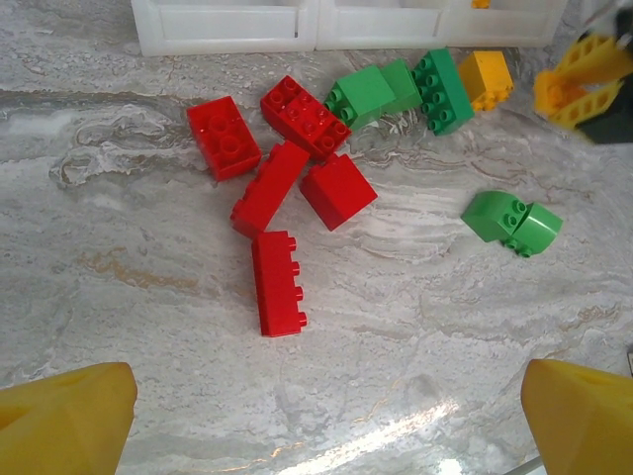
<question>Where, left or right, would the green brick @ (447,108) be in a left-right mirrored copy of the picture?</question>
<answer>left</answer>
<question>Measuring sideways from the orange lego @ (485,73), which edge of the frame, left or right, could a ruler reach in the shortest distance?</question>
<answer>right</answer>
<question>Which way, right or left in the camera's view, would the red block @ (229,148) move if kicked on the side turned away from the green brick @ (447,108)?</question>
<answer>right</answer>
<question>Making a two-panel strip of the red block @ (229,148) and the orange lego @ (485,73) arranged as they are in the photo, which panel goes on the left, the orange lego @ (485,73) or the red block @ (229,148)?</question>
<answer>the red block</answer>
